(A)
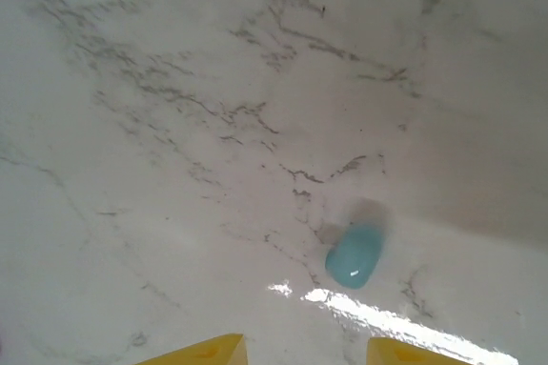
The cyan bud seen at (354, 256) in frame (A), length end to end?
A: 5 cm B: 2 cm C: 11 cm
B

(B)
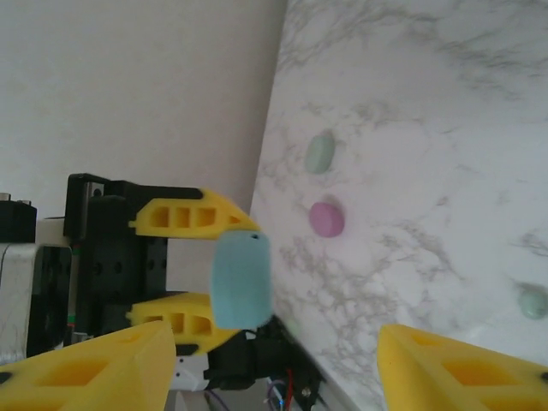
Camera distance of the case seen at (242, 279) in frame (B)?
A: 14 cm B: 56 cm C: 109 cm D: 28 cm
A

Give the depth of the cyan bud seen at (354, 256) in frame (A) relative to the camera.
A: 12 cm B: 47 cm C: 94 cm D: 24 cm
A

